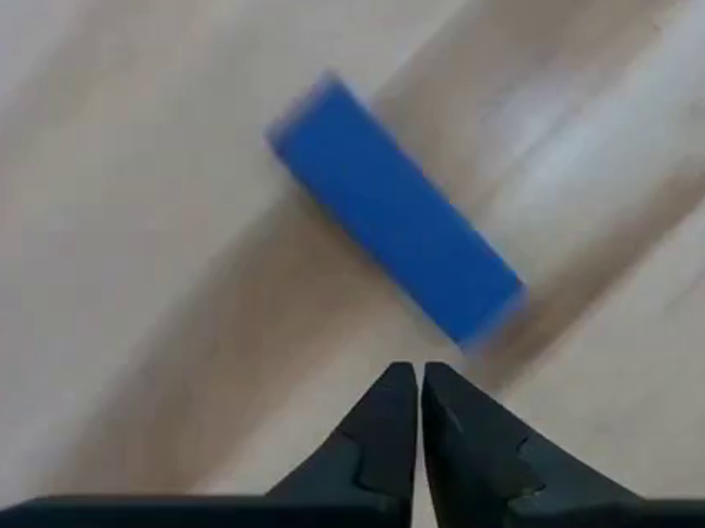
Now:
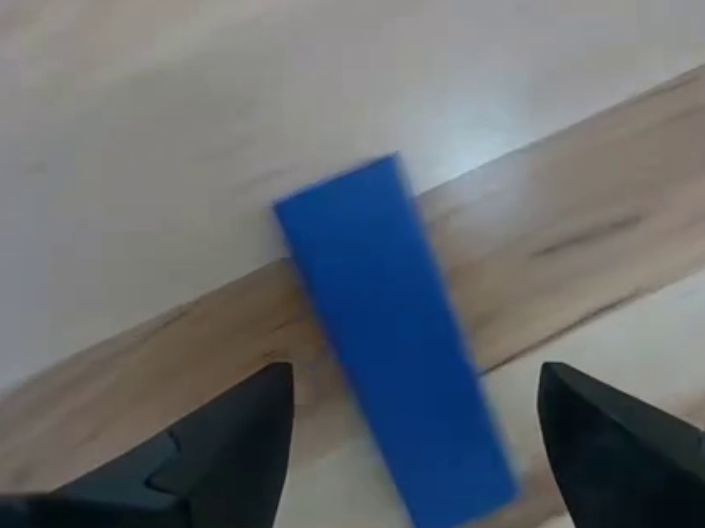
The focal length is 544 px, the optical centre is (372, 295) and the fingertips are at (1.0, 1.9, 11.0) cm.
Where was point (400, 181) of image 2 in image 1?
[358, 108]
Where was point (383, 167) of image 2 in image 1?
[340, 100]
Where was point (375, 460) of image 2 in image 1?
[414, 310]
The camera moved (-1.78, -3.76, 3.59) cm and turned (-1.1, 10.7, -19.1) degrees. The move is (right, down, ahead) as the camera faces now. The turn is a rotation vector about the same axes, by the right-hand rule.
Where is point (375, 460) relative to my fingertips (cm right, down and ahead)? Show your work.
In image 1: (414, 310)
Lens distortion: small
With the camera's turn undone = (414, 310) rotated by (1.1, -10.7, 19.1) degrees = (308, 296)
Disparity in y = 296 - 460 = -164 px
Pixels from centre = 296 - 295 = 1 px
Depth = (focal length * move down - pixels from centre * move ahead) / disparity = (544 * (-3.76) - 1 * 3.59) / (-164) = (-2045.44 - 3.59) / (-164) = -2049.03 / (-164) = 12.5 cm
Right of the camera = (x - centre x) * depth / focal length = (375 - 372) * 12.5 / 544 = 0.1 cm
Down from the camera = (y - centre y) * depth / focal length = (460 - 295) * 12.5 / 544 = 3.8 cm
From the fingertips = (right, down, depth) - fingertips = (0.1, 3.8, 12.5) - (1.0, 1.9, 11.0) = (-0.9, 1.9, 1.5) cm
Between the fingers? no
